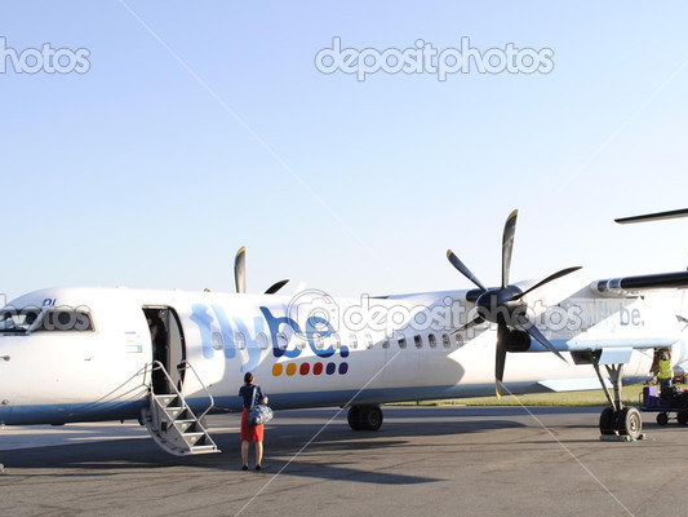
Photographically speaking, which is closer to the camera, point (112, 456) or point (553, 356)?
point (112, 456)

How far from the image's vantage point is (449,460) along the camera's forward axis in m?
15.4

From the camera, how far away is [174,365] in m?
16.4

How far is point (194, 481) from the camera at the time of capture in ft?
43.5

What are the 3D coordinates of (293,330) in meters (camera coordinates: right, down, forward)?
(-1.04, 1.54, 18.11)

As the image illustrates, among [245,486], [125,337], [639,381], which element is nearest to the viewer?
[245,486]

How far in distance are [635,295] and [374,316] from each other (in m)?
6.42

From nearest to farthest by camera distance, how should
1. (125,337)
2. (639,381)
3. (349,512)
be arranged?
(349,512) → (125,337) → (639,381)

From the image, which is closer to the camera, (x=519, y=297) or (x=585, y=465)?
(x=585, y=465)

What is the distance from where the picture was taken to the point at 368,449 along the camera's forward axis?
59.7 feet

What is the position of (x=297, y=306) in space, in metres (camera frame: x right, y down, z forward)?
(-0.99, 1.09, 18.78)

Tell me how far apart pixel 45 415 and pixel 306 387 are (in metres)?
5.24

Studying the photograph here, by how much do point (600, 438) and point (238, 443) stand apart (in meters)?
8.56

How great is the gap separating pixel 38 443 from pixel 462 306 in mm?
10895

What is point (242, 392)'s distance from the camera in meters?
14.7

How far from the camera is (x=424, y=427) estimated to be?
24.4m

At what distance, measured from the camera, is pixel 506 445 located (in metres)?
18.2

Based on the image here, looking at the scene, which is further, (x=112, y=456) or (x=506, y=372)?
(x=506, y=372)

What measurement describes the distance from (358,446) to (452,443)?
2154 millimetres

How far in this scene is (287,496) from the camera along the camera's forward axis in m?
11.3

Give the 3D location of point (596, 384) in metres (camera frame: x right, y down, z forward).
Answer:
(6.65, 3.31, 21.53)

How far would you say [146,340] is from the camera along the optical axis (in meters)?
16.0

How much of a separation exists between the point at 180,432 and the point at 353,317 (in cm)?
552
